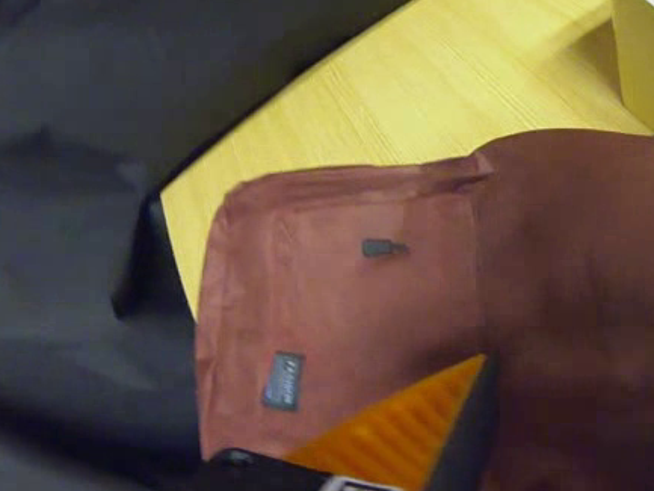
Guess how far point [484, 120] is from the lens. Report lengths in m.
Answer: 0.435 m
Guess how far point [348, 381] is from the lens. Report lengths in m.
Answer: 0.329 m
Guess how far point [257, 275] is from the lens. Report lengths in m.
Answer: 0.390 m
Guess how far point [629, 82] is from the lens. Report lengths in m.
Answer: 0.318 m
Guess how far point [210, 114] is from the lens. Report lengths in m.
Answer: 0.557 m
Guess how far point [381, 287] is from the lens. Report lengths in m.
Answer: 0.334 m
